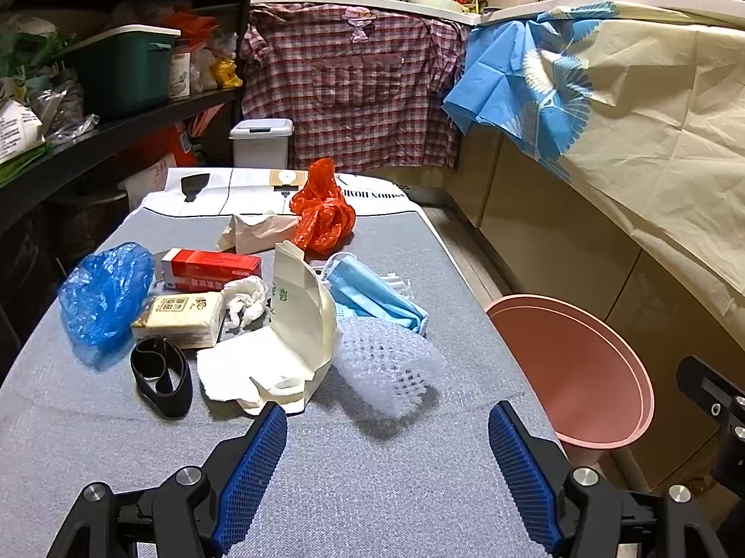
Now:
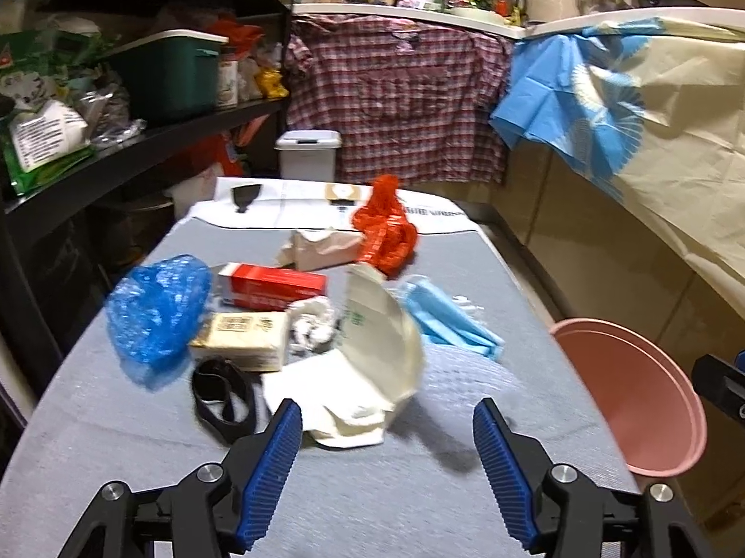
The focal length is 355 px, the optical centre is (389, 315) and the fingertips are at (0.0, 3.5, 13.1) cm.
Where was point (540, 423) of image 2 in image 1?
[465, 392]
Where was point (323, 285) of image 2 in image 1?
[257, 266]
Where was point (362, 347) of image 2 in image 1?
[288, 321]
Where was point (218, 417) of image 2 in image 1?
[155, 391]
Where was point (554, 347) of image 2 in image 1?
[484, 320]
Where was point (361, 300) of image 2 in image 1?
[284, 276]
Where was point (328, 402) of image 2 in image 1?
[254, 374]
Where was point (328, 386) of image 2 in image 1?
[256, 359]
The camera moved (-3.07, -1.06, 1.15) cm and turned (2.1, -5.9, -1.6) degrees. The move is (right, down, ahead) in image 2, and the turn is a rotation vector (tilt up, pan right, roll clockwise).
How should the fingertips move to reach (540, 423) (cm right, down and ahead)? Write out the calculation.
In image 1: (465, 392)
Lens distortion: too large to triangulate
Depth ≈ 24.1 cm
Right of the camera ≈ 11.4 cm
Down from the camera ≈ 8.2 cm
Offset = (right, down, depth) − fingertips = (11.4, 8.2, 24.1) − (0.0, 3.5, 13.1) = (11.4, 4.7, 11.0) cm
Between the fingers? no
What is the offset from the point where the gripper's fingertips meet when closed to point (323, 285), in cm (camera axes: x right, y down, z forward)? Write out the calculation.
In image 1: (257, 266)
Lens distortion: too large to triangulate
Depth ≈ 31.6 cm
Right of the camera = (x − centre x) × depth ÷ focal length = (323 − 389) × 31.6 ÷ 355 = -5.9 cm
Down from the camera = (y − centre y) × depth ÷ focal length = (285 − 315) × 31.6 ÷ 355 = -2.7 cm
Offset = (right, down, depth) − fingertips = (-5.9, -2.7, 31.6) − (0.0, 3.5, 13.1) = (-5.9, -6.2, 18.5) cm
Between the fingers? no
